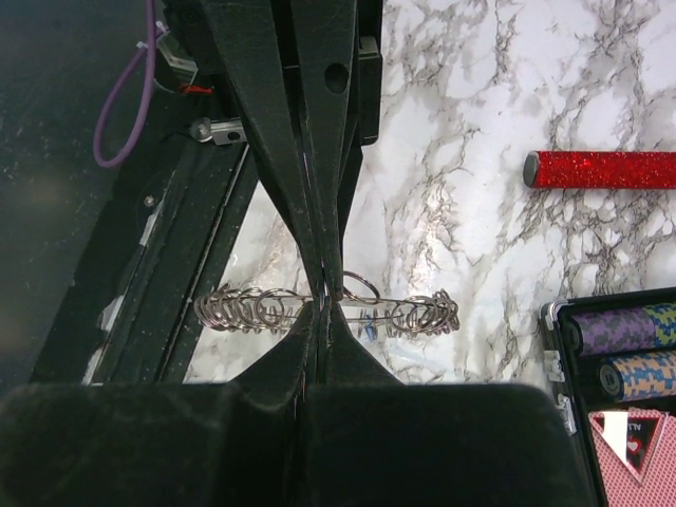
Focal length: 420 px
**Is pixel column 119, row 196 in front of pixel column 286, row 41, as seen from the camera? Write 1 for yes and 0 for no.**
0

**Compare pixel column 196, row 290 with pixel column 320, row 99: which one is closer to the camera? Reply in plain English.**
Pixel column 320, row 99 sits closer.

**Out of pixel column 81, row 402 and pixel column 100, row 160, which is closer in? Reply in plain English.**
The closer one is pixel column 81, row 402.

**Judging from the image, how far is pixel column 196, row 290 from pixel column 320, row 99? Reply in plain English.**
Roughly 34.9 centimeters in a straight line.

**I'd like the distance from the camera to pixel column 392, row 144. Reply in plain English.**
Approximately 46.9 centimeters.

**Find the real distance, not the image one, between pixel column 286, row 41 and pixel column 81, row 402. Reply in plain English.**
Around 12.9 centimeters.

